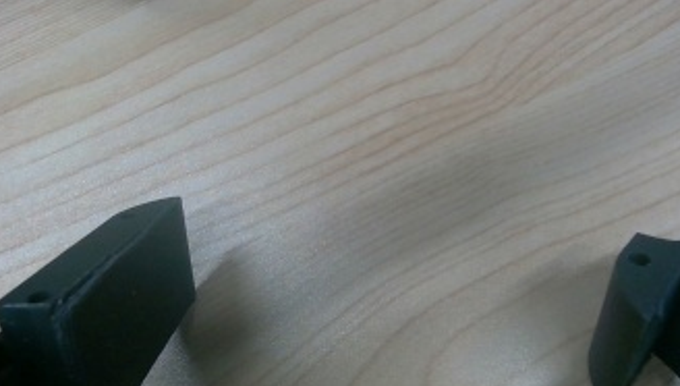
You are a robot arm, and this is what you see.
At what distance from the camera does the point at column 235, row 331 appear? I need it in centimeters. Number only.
10.9
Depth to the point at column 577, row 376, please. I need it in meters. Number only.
0.096
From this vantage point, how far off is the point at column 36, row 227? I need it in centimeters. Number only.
12.6
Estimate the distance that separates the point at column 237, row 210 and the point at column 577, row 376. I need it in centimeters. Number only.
9.1
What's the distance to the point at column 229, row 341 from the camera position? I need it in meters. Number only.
0.108
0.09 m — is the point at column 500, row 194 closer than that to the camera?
No
